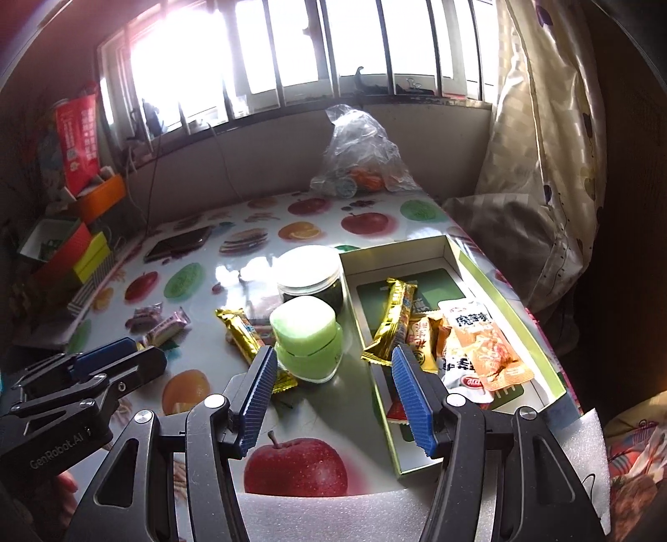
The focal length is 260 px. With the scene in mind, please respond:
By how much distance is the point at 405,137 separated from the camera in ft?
1.883

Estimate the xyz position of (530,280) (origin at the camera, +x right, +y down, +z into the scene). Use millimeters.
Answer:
(457, -8, 464)

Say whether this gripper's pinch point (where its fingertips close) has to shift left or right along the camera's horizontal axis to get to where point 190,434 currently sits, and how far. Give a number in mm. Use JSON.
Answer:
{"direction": "left", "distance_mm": 43}

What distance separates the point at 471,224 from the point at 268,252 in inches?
19.55

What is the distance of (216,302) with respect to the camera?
32.5 centimetres

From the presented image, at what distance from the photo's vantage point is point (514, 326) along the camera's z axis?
19.6cm

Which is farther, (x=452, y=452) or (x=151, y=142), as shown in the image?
(x=151, y=142)

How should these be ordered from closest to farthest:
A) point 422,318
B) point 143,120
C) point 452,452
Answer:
point 452,452
point 422,318
point 143,120

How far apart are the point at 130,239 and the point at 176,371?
626 millimetres

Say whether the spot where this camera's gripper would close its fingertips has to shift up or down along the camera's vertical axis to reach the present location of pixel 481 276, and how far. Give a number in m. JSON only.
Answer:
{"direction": "up", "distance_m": 0.045}

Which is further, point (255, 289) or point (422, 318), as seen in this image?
point (255, 289)

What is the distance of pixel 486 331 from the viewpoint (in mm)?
205

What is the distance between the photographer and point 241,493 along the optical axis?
14.3 centimetres

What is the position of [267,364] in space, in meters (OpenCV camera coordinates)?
(-0.027, 0.034, 0.102)

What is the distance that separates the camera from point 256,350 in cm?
22.6

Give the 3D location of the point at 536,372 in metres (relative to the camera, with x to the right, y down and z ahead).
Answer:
(0.180, 0.078, 0.163)

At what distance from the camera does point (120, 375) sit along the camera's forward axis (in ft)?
0.314

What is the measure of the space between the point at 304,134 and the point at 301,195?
0.165 meters

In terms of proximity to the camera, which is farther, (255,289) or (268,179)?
(268,179)

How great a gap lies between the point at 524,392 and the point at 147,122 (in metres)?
0.974

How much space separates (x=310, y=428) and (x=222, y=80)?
29.21 inches

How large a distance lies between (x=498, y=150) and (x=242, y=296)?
0.706 m

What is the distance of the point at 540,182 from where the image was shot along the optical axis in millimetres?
445

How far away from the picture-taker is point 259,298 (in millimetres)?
320

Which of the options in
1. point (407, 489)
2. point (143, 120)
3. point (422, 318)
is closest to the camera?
point (407, 489)

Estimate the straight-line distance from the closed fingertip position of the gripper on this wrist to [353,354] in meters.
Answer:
0.114

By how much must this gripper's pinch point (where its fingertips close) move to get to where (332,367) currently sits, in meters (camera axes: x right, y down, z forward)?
(-0.001, 0.034, 0.080)
